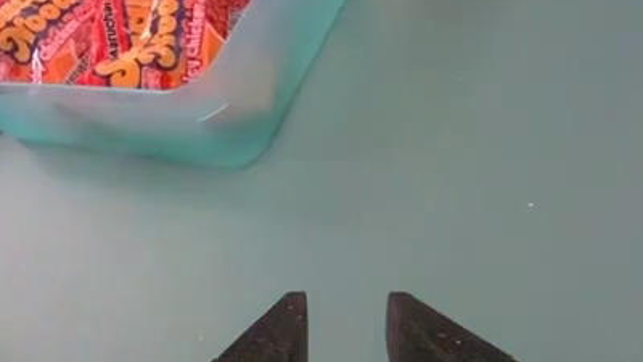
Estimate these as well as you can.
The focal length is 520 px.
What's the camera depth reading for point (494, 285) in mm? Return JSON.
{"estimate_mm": 200}
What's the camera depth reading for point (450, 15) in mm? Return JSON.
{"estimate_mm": 301}
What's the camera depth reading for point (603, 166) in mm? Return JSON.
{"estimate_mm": 215}
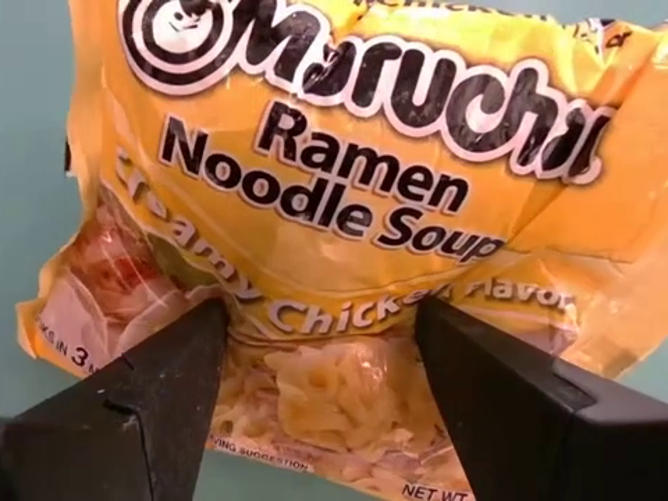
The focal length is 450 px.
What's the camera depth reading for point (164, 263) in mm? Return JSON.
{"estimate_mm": 92}
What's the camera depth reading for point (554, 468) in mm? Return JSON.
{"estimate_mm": 65}
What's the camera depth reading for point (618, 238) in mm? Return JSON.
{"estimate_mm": 91}
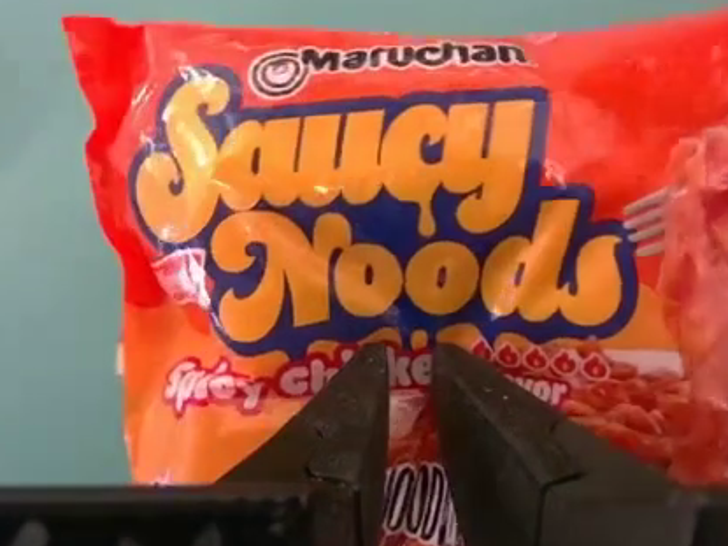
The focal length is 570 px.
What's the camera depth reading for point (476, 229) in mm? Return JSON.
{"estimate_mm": 101}
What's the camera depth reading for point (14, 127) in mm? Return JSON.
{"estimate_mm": 157}
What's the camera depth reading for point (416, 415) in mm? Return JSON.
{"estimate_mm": 101}
